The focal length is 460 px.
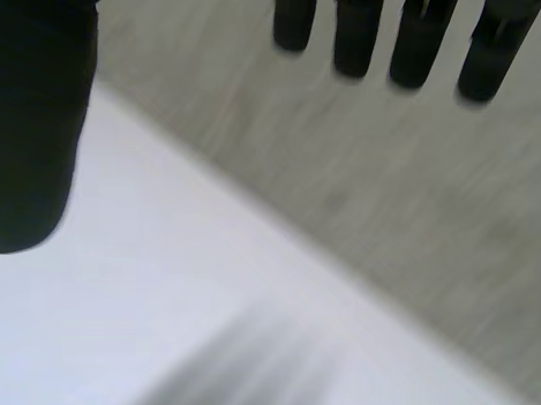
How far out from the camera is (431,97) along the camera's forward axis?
535mm

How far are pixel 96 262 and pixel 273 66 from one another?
35.3 cm

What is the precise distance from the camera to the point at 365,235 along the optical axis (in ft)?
1.927

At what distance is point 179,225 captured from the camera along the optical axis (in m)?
0.523

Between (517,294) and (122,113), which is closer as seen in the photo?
(517,294)

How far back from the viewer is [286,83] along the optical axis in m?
0.603

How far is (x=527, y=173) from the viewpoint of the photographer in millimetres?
505

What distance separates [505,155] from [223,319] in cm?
36.3

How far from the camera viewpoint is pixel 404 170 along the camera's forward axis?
0.558 meters

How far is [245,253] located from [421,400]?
0.257 metres

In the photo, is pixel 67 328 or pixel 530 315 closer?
pixel 67 328

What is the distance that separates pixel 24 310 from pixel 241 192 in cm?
37.8

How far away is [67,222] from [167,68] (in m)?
0.336

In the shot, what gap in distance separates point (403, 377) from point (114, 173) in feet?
1.349

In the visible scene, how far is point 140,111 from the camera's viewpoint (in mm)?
700

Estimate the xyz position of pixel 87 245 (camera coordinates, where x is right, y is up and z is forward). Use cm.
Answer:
(-16.2, -3.8, 40.2)

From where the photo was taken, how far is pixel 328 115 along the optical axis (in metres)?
0.587

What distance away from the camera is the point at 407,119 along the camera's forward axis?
1.800ft

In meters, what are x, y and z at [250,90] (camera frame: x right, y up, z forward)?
(-0.027, 0.153, 0.624)

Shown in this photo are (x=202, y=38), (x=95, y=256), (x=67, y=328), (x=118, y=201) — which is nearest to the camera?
(x=67, y=328)

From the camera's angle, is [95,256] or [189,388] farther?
[95,256]

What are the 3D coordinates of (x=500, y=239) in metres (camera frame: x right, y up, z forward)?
(0.269, -0.043, 0.524)

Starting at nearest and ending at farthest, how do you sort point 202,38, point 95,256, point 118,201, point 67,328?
1. point 67,328
2. point 95,256
3. point 118,201
4. point 202,38
